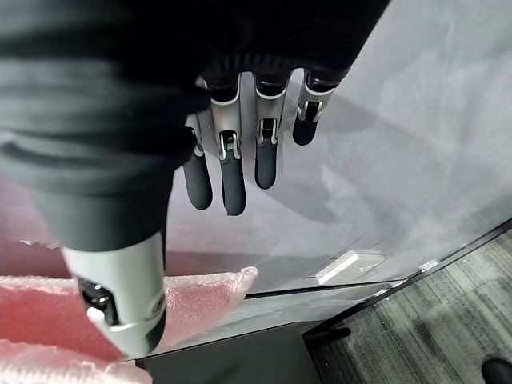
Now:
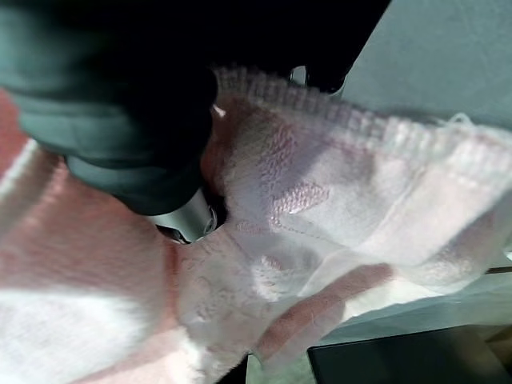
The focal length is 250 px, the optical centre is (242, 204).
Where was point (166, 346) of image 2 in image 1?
out of view
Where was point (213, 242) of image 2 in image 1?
out of view
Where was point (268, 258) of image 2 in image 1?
out of view
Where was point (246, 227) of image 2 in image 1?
out of view
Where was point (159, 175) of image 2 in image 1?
on the gripper
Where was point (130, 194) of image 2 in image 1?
on the gripper
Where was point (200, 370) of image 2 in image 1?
out of view
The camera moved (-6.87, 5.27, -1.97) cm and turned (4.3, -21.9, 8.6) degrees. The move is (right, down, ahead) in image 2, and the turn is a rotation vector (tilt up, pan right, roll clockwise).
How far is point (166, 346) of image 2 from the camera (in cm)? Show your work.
In image 1: out of view, so can't triangulate
Estimated depth ~ 14.9 cm
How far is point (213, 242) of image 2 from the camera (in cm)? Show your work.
In image 1: out of view, so can't triangulate
Estimated depth ~ 12.6 cm
